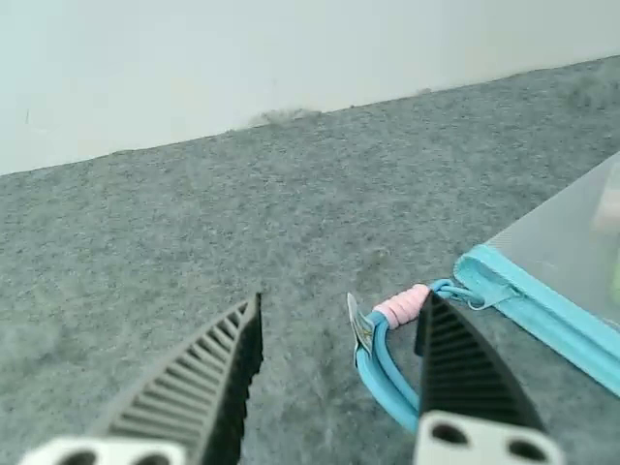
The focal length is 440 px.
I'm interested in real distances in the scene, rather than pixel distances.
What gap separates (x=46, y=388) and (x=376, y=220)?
19.8cm

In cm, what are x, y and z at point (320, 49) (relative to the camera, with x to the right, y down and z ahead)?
(1.0, -15.4, 36.3)

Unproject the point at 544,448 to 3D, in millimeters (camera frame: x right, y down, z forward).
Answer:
(39, 35, 72)

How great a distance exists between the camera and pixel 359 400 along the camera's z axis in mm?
191

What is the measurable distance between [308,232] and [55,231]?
177 mm

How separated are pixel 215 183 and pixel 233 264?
0.087m

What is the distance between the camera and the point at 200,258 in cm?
26.6

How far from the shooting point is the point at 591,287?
0.216 m

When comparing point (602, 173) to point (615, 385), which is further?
point (602, 173)

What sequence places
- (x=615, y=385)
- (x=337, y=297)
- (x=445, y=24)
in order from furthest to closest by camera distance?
1. (x=445, y=24)
2. (x=337, y=297)
3. (x=615, y=385)

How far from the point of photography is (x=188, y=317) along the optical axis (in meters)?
0.234

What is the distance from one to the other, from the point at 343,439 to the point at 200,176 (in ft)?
0.717

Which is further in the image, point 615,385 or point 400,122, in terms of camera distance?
point 400,122

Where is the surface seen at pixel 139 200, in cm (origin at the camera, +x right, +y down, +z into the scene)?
(-12.2, -2.5, 31.7)

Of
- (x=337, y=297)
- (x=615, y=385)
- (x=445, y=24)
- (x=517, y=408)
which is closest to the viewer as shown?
(x=517, y=408)

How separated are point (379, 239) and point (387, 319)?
59mm

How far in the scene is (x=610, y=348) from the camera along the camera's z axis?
18.3 centimetres

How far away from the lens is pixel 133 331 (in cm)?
23.2

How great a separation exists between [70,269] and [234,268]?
106 mm

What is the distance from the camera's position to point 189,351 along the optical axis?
0.100 metres

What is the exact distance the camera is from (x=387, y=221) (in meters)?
0.267

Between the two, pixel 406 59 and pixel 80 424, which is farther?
pixel 406 59

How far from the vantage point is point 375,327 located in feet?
0.691
